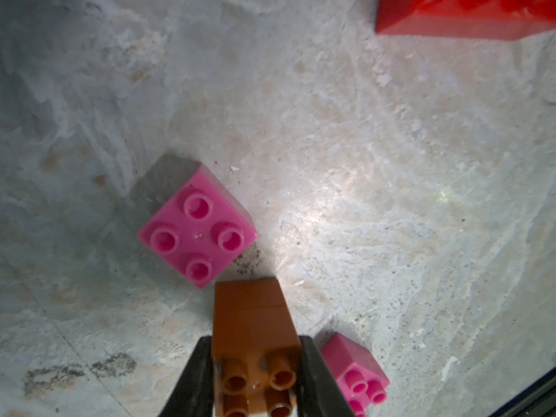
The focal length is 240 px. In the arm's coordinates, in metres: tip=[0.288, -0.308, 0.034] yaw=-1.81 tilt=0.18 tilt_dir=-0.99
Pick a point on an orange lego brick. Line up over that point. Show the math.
Orange lego brick: pixel (254, 327)
Going straight down, the gripper lands at: (253, 346)
Error right in the picture ~ 0.000 m
Error up in the picture ~ 0.013 m
Picture right, in the arm's axes = (cos(yaw), sin(yaw)) = (cos(-1.81), sin(-1.81)) = (-0.237, -0.972)
Picture up, in the arm's axes = (-sin(yaw), cos(yaw)) = (0.972, -0.237)
Move = error right * picture right + error up * picture up = 0.000 * (-0.237, -0.972) + 0.013 * (0.972, -0.237) = (0.013, -0.003) m
Goal = tip + move = (0.288, -0.308) + (0.013, -0.003) = (0.301, -0.311) m
Distance to move = sqrt(0.013**2 + (-0.003)**2) = 0.013 m
Already lined up (within 0.02 m)? 0.013 < 0.02, so yes
